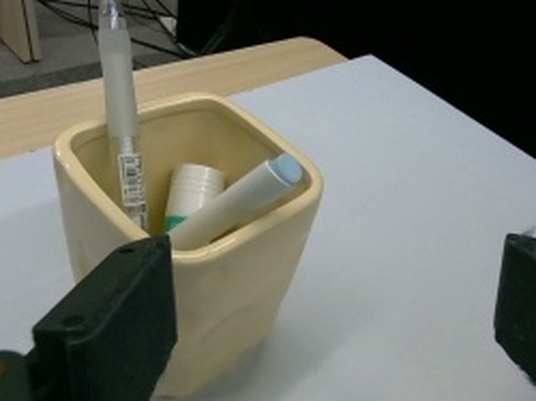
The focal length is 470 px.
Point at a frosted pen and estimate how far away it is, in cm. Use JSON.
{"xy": [275, 174], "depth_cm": 15.1}
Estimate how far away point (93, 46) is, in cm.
169.4
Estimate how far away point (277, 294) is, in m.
0.221
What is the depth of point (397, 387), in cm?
26.2
